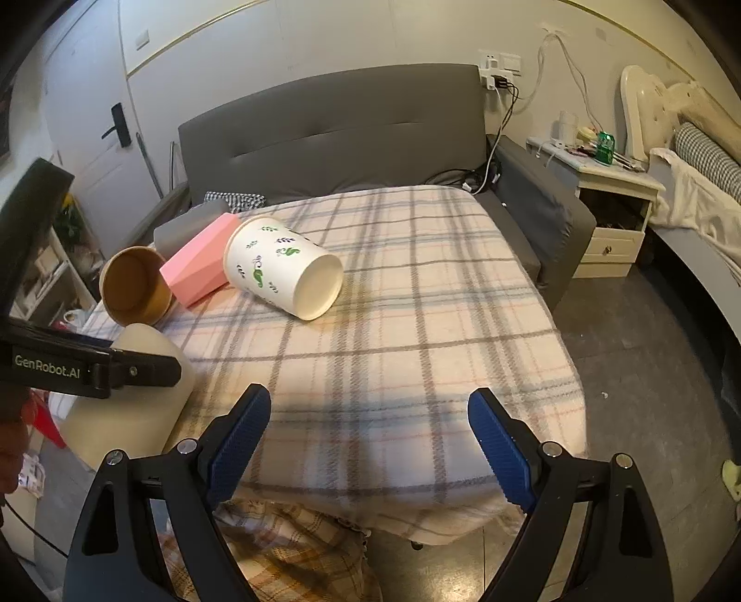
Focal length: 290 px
### What's the distance to the white cup @ 271,262 from the camera position, in centimeters? Format: JSON
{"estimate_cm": 19.1}

### How much jaw opening does the white cup @ 271,262 require, in centimeters? Format: JSON
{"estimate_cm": 5.4}

### What's the range from the camera to the white nightstand @ 608,262, in centimeters? Format: JSON
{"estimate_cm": 83.0}

